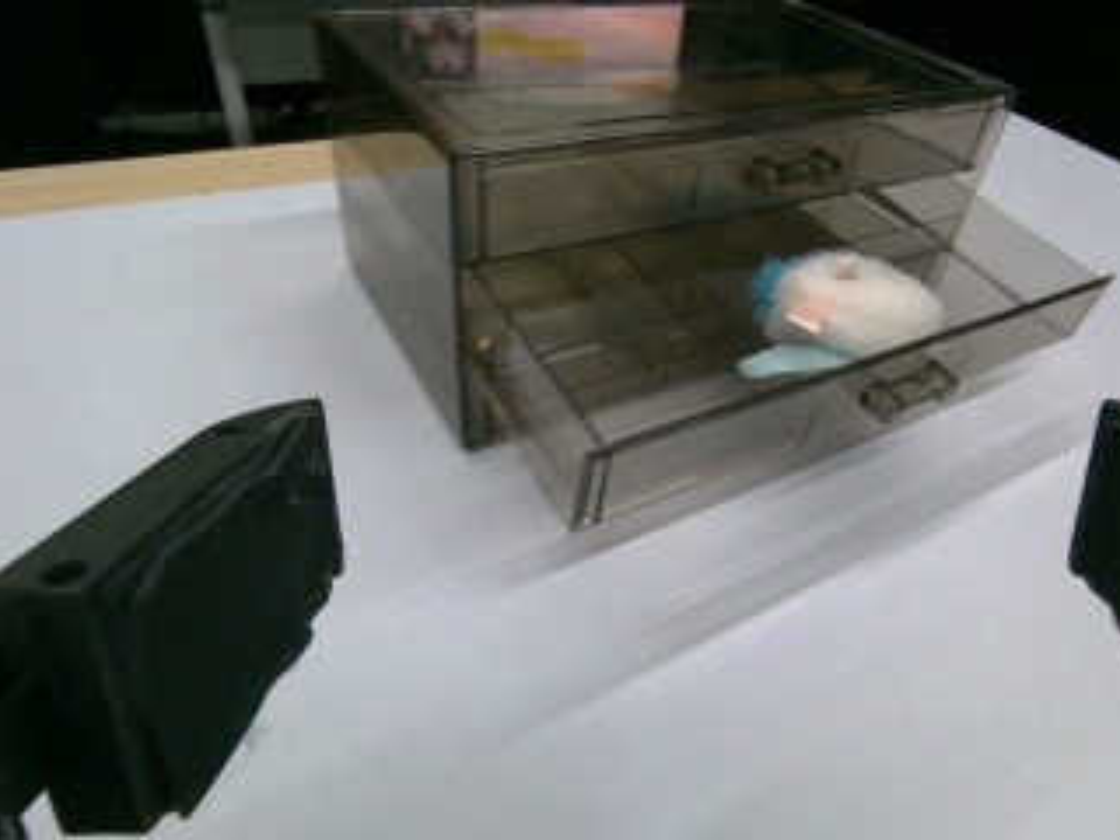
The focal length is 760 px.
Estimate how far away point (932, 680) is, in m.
0.213
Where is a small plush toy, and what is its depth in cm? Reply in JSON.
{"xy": [841, 306], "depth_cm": 22.5}
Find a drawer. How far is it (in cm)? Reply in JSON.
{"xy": [614, 334], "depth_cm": 25.8}
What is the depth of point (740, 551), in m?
0.240
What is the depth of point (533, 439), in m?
0.210
